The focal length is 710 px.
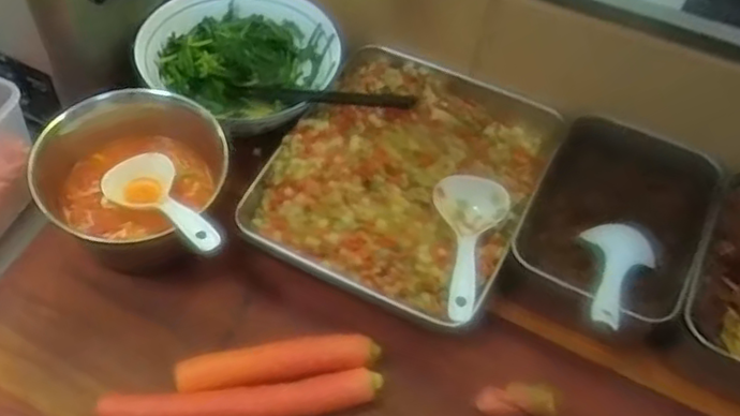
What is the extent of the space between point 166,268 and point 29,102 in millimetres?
257

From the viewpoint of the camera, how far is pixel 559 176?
734 mm

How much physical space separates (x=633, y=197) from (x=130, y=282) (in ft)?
1.54

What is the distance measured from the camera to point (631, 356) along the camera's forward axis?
622 millimetres

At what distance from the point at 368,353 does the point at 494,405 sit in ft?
0.37

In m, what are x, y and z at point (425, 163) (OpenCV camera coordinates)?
(0.053, -0.044, 0.735)

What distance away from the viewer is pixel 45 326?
602 millimetres

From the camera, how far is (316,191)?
666 mm

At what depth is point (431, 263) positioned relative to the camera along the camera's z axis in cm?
62.3

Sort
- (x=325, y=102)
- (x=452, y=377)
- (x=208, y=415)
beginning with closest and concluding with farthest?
(x=208, y=415) → (x=452, y=377) → (x=325, y=102)

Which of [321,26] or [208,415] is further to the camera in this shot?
[321,26]

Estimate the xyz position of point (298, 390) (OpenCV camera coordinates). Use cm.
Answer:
(-5.9, 15.1, 57.3)

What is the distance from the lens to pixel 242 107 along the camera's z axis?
2.514 ft

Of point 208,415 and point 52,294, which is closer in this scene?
point 208,415

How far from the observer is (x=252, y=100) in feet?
2.52

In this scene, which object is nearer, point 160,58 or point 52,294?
point 52,294

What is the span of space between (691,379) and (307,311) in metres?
0.32

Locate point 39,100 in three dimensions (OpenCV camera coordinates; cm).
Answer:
(-35.1, -11.6, 72.1)

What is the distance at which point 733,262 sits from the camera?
2.218 feet

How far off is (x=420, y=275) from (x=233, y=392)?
19.1cm

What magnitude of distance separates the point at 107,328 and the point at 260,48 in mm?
365

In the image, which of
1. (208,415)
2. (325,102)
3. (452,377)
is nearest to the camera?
(208,415)

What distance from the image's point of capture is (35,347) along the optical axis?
589 mm
